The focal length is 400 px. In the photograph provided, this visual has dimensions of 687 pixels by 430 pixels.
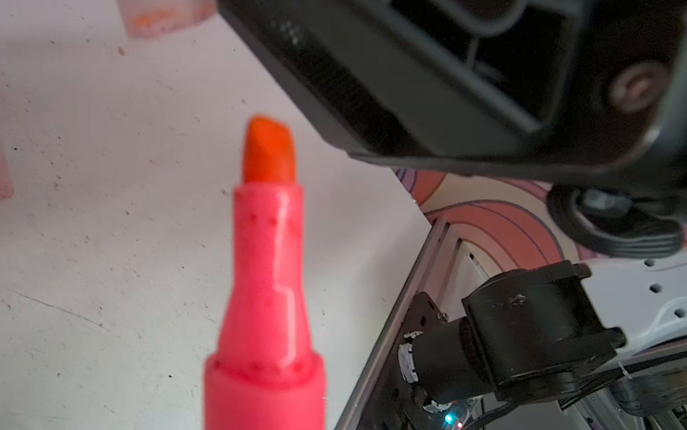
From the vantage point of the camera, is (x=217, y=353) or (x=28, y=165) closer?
(x=217, y=353)

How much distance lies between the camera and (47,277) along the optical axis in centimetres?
18.8

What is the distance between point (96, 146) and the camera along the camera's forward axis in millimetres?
253

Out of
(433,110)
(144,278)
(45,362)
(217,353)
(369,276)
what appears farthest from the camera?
(369,276)

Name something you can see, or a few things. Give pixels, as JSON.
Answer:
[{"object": "held pink pen", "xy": [263, 411]}]

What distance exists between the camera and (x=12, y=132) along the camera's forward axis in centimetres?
21.1

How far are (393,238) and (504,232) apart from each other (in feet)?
0.741

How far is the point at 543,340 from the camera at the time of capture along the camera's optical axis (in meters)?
0.302

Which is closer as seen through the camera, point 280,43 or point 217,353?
point 217,353

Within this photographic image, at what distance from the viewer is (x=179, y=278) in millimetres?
252

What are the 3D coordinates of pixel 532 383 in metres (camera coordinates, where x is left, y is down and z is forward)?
(-0.127, 0.111, 0.302)

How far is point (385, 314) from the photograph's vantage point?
1.365 feet

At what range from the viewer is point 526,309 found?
0.315 metres

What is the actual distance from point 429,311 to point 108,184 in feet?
1.149

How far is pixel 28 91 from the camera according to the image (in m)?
0.233

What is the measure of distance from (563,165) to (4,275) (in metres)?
0.230

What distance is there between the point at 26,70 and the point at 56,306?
0.156 meters

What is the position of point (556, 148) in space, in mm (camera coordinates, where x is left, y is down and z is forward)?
(-32, -9, 73)
